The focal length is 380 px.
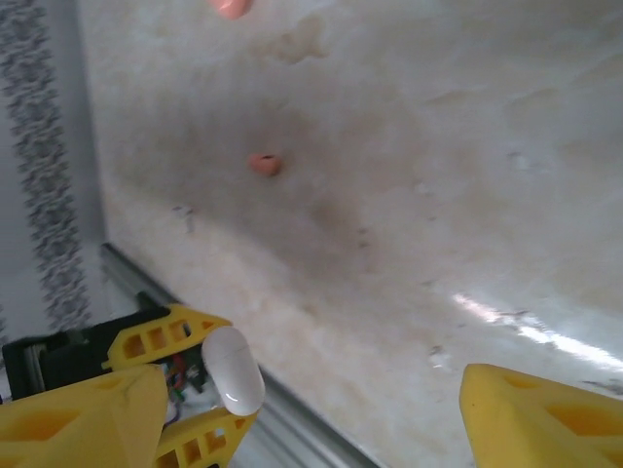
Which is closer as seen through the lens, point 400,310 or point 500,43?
point 500,43

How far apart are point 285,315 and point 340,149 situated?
150mm

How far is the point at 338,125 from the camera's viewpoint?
0.789 ft

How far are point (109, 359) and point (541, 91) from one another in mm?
228

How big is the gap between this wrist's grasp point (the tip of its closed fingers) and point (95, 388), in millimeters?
48

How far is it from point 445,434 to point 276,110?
0.240 meters

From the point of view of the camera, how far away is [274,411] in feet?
1.202

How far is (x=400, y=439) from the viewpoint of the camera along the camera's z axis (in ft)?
0.824

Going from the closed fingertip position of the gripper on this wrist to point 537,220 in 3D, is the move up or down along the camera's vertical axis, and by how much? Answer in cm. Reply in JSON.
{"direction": "up", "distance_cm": 4.3}

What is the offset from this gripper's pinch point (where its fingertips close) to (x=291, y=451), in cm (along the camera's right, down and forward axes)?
(-2.0, 16.5, 26.4)

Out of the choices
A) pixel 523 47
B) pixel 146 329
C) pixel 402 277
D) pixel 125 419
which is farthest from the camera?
pixel 402 277

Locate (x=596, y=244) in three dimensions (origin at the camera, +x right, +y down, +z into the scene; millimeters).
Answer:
(115, 2, 153)

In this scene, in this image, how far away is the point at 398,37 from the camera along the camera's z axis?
19.9 cm

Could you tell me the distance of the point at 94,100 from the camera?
597 mm

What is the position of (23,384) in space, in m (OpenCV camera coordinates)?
(-0.132, 0.067, 0.173)

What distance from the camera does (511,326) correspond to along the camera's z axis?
183 millimetres

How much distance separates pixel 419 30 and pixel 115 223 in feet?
1.952

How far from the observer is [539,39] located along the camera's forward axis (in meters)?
0.153

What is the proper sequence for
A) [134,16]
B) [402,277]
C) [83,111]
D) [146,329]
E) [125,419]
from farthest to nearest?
[83,111] > [134,16] > [402,277] > [146,329] > [125,419]

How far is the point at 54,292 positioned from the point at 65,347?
642 mm

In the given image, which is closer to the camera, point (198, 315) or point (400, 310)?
point (198, 315)

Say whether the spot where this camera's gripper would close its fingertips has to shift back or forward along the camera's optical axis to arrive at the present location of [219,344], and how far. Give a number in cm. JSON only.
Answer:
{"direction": "forward", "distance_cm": 9.0}

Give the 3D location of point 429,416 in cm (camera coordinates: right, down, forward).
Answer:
(7.1, 10.8, 23.0)

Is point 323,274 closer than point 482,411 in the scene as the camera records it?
No

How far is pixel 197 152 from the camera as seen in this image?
0.383 meters

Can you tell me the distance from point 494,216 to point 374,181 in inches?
2.87

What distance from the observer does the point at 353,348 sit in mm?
268
